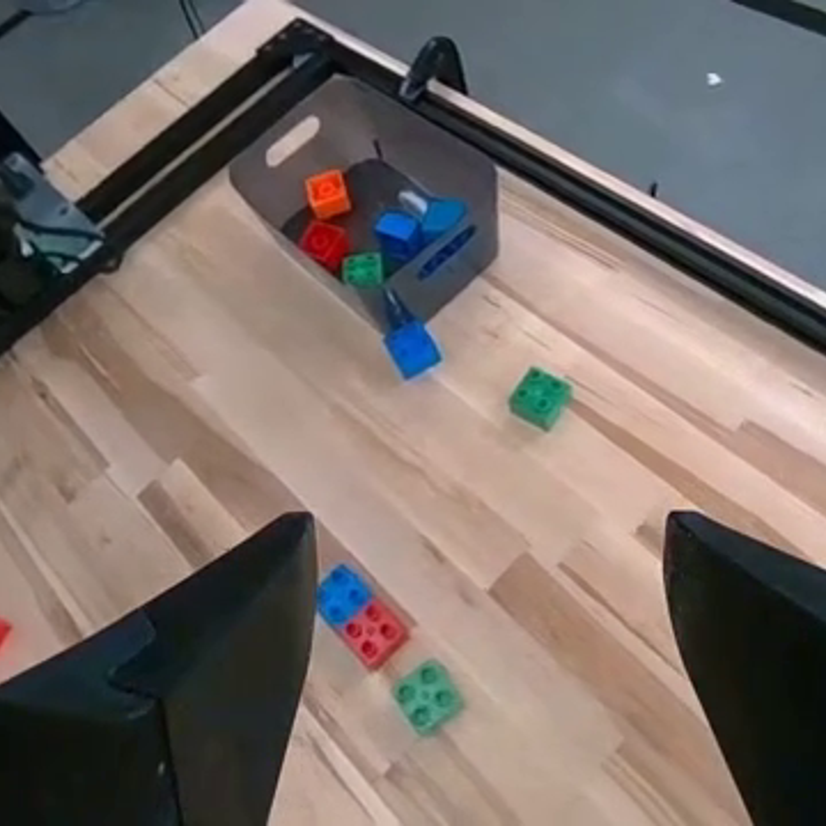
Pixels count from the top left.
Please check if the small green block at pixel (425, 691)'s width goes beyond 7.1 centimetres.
no
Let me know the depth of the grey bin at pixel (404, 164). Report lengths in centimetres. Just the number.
64.9
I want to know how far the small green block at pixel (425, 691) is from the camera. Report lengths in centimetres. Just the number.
44.6
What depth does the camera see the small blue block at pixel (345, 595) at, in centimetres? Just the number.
48.3
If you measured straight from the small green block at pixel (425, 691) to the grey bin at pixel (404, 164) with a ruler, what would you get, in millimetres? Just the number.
435
